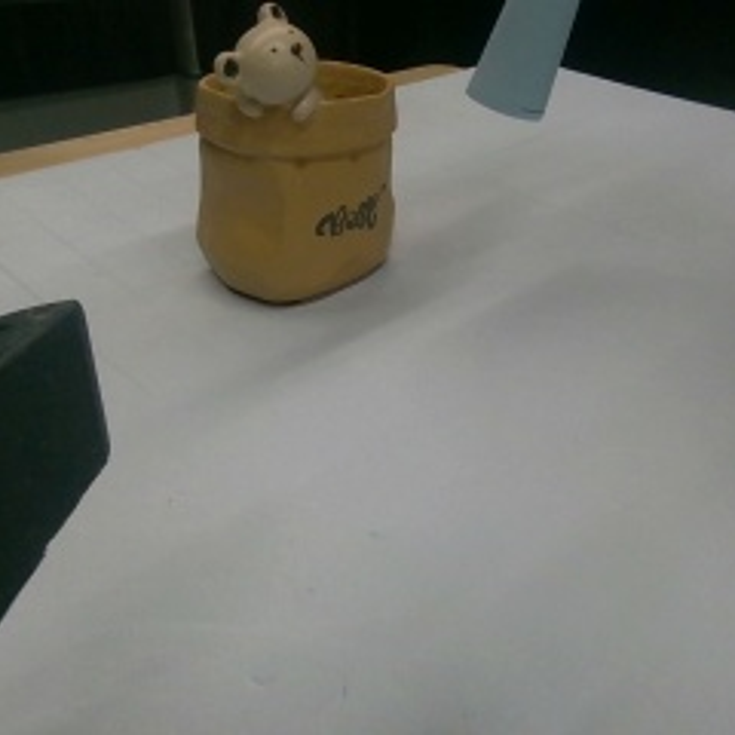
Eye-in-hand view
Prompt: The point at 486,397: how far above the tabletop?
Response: 0 mm.

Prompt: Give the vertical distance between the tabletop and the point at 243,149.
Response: 62 mm.

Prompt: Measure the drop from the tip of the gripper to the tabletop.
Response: 82 mm.

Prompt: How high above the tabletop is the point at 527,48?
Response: 97 mm.

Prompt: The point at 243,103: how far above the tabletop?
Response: 78 mm.

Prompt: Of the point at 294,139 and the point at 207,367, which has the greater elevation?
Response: The point at 294,139.

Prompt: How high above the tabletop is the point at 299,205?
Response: 43 mm.

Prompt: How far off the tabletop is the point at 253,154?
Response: 60 mm.

